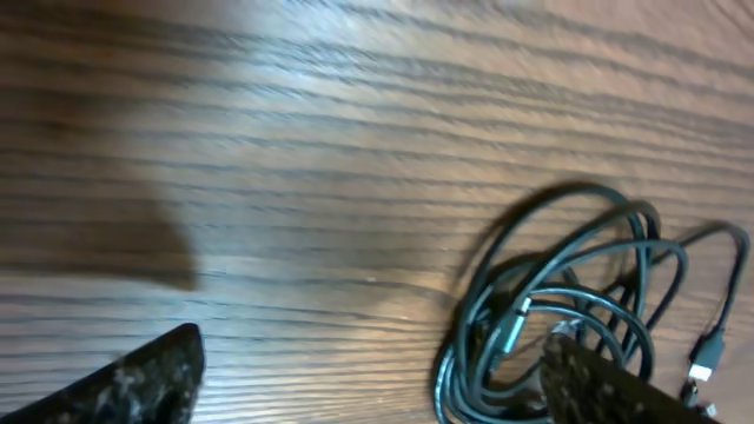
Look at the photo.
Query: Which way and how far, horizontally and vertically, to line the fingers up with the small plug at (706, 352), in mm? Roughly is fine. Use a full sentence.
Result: The lateral and vertical move bringing the gripper in line with the small plug at (706, 352) is 247 millimetres right and 148 millimetres down.
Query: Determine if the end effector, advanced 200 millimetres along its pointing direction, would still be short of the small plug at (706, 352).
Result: No.
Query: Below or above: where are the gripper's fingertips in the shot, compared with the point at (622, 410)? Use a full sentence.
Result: In the shot, the gripper's fingertips are above the point at (622, 410).
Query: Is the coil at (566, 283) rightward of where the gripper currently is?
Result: Yes.
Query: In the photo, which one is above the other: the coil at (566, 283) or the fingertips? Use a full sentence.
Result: The coil at (566, 283) appears above the fingertips in the photo.
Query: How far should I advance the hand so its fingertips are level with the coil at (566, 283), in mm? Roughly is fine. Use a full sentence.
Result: Looking down the gripper's axis, the fingertips are behind the coil at (566, 283) by 63 millimetres.
